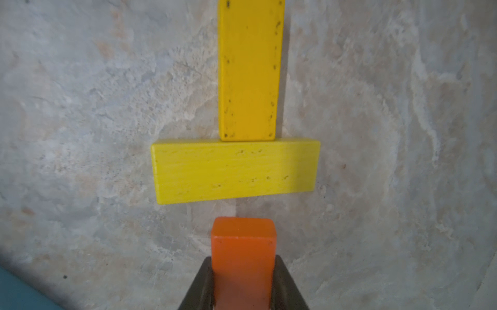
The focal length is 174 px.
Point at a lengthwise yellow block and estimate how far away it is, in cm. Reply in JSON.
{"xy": [250, 69], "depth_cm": 8.5}
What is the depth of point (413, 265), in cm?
18.5
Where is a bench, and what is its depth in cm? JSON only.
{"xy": [80, 134], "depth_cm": 8.6}
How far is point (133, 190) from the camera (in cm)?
9.9
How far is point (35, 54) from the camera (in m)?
0.075
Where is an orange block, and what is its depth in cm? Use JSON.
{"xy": [243, 236], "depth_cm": 7.7}
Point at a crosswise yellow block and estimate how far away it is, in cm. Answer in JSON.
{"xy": [235, 171], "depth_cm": 9.4}
